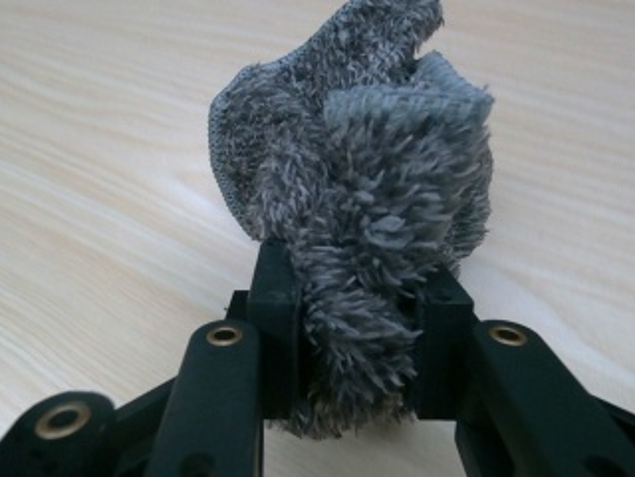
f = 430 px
If I'm looking through this camera, how far away is the spot at 505,28?
10.7 in
How far away from the viewer does the spot at 362,38 sit?
4.3 in
From where this photo was taken, how far away is the spot at 151,402?
2.5 in
how far apart the spot at 16,255 and the spot at 505,28
11.9 in
Tell me which of the spot at 16,255 and the spot at 481,412 sits nearer to the lens.
the spot at 481,412
Please report the distance between the lens and the spot at 505,213.
7.8 in
How far from the camera would you say the spot at 374,215 is?
3.3 in
Kindly provide the distance between the spot at 505,213 and the spot at 374,215.
5.3 in
